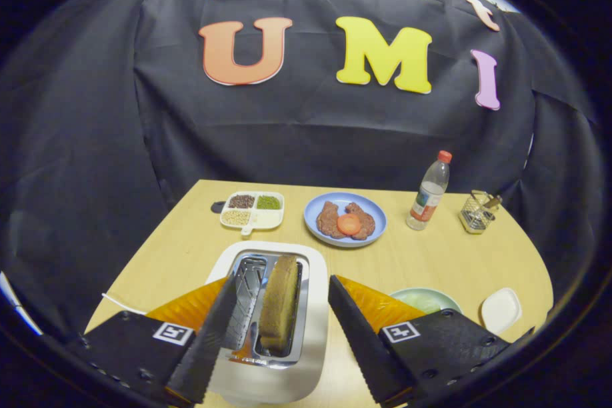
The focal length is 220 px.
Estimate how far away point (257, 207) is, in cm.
54.8
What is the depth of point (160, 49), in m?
0.523
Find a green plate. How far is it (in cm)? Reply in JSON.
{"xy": [425, 301], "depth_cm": 26.2}
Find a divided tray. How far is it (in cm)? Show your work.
Position in the image: (253, 210)
Edges: (221, 213), (283, 213)
Apparent size = 283 − 221 = 62 px
Physical size ≈ 15.7 cm
Distance = focal length × physical size ÷ apparent size = 220 × 15.7 ÷ 62 = 55.7 cm
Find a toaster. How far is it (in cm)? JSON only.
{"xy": [313, 315], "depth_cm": 14.8}
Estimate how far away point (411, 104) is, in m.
0.622
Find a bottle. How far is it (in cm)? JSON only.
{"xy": [429, 191], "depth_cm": 42.1}
